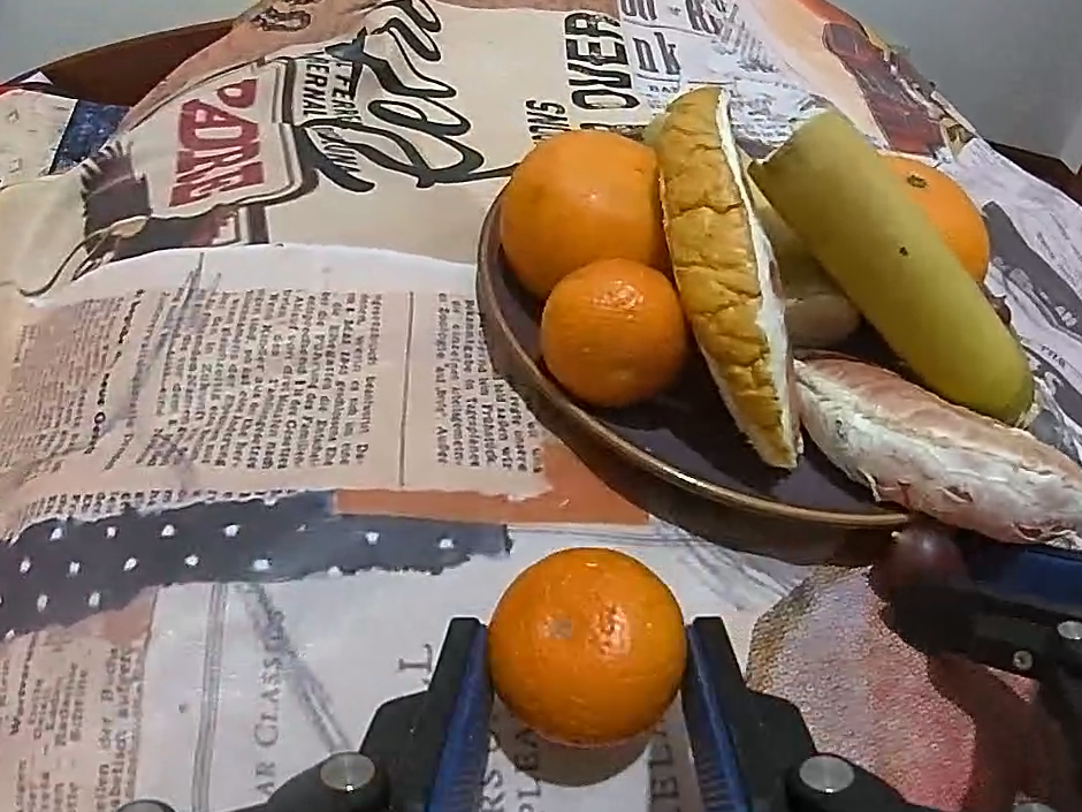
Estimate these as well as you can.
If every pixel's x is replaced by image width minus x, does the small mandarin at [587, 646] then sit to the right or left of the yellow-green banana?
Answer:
Right
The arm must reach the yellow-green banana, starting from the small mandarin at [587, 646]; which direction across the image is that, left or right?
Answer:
Right
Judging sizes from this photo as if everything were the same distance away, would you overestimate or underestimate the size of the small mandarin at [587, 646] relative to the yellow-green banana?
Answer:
Overestimate
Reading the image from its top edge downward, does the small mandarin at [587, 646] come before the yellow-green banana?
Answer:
No
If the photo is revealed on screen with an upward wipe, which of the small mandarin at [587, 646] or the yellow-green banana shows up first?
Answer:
The small mandarin
